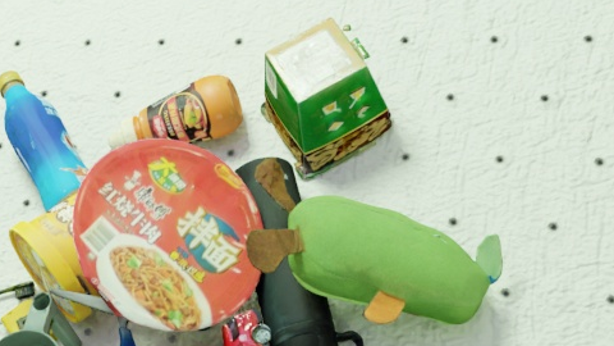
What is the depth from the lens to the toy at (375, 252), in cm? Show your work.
Edges: (247, 182), (502, 271)
Real size across the line of sight ≈ 24.9 cm
Apparent size = √((502 − 247)² + (271 − 182)²) = 270 px
Focal length ≈ 1170 px
Distance from the camera = focal length × real size ÷ apparent size = 1170 × 24.9 ÷ 270 = 107.9 cm
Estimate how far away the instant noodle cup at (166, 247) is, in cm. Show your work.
Edges: (166, 139), (166, 331)
Real size across the line of sight ≈ 18.4 cm
Apparent size = 331 − 139 = 192 px
Distance from the camera = focal length × real size ÷ apparent size = 1170 × 18.4 ÷ 192 = 112.1 cm
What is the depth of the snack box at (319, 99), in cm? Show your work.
Edges: (291, 39), (352, 156)
Real size across the line of sight ≈ 13.6 cm
Apparent size = √((352 − 291)² + (156 − 39)²) = 132 px
Distance from the camera = focal length × real size ÷ apparent size = 1170 × 13.6 ÷ 132 = 120.5 cm
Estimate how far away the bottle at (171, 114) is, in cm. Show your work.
Edges: (110, 146), (238, 95)
Real size across the line of sight ≈ 15.0 cm
Apparent size = √((238 − 110)² + (146 − 95)²) = 138 px
Distance from the camera = focal length × real size ÷ apparent size = 1170 × 15.0 ÷ 138 = 127.2 cm
